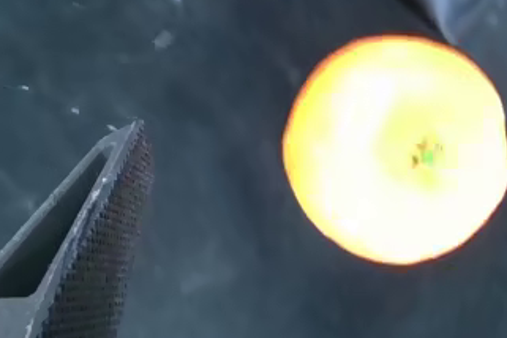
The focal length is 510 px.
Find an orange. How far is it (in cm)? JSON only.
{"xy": [395, 158], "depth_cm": 14.7}
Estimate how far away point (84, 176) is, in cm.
10.0
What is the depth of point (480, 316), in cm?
21.3
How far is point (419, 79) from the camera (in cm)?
15.2
